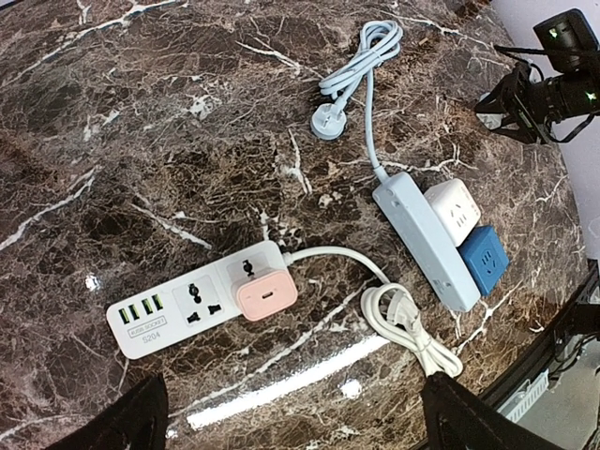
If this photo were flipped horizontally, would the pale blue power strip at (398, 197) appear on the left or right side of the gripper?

left

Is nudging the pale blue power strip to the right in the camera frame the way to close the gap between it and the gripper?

no

